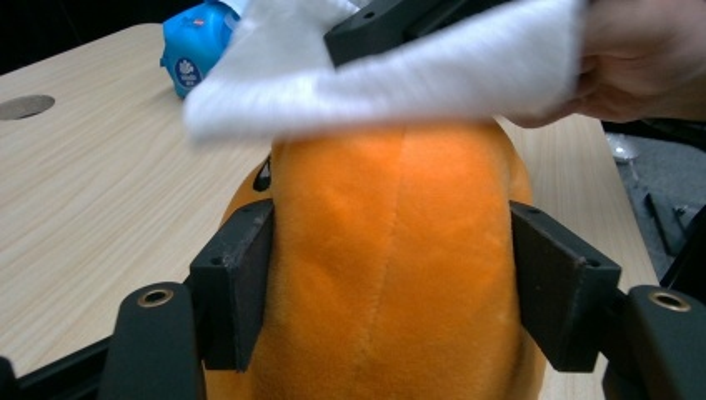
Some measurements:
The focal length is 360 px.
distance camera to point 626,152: 1448 mm
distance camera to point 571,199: 259 mm
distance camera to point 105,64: 409 mm
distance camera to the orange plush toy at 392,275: 74 mm
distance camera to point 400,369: 71 mm
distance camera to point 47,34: 1761 mm
